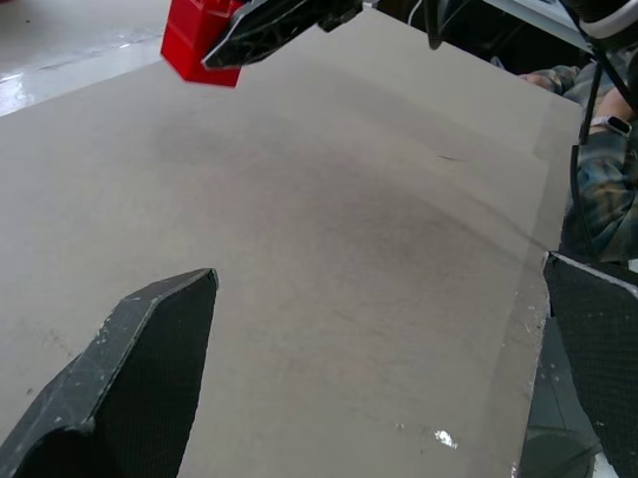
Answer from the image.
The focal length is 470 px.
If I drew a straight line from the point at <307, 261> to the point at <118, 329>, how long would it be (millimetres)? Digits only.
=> 198
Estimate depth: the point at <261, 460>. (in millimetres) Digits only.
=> 179
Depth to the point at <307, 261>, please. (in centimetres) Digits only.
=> 26.7
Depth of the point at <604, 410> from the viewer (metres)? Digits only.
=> 0.075
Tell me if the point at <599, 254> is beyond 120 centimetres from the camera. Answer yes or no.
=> No.
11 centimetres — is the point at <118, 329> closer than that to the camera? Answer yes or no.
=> Yes.
